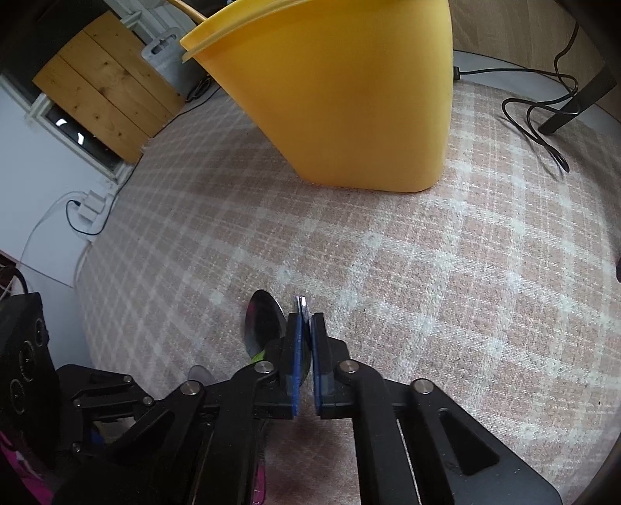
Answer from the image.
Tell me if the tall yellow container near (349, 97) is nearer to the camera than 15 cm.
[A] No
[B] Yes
[B]
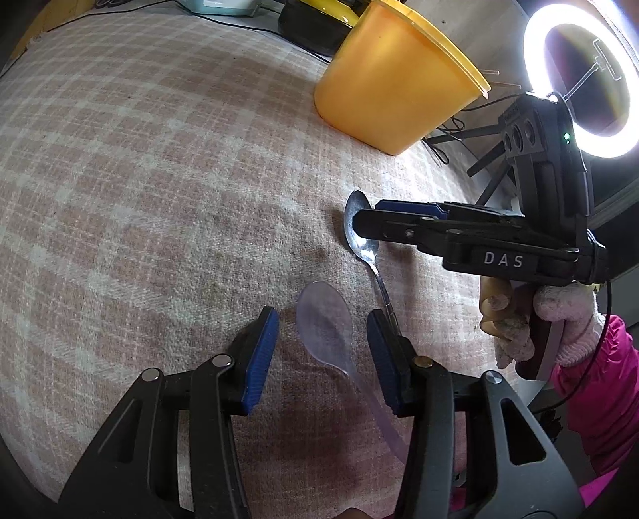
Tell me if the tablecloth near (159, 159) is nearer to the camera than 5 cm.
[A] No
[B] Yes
[A]
